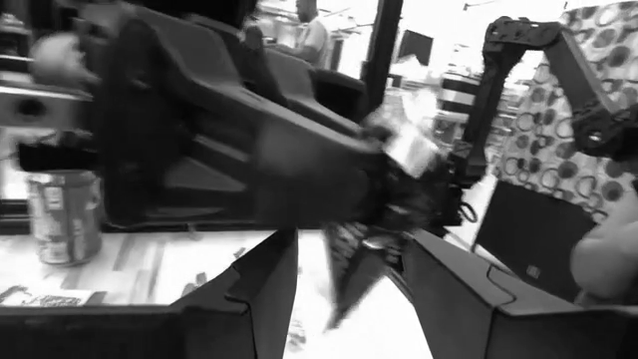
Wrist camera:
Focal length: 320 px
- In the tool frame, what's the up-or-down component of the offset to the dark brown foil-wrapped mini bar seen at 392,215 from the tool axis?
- Should be 2.4 cm up.
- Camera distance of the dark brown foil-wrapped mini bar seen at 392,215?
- Close to 7.1 cm.
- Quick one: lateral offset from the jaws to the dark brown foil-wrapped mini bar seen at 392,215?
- 0.6 cm to the right.
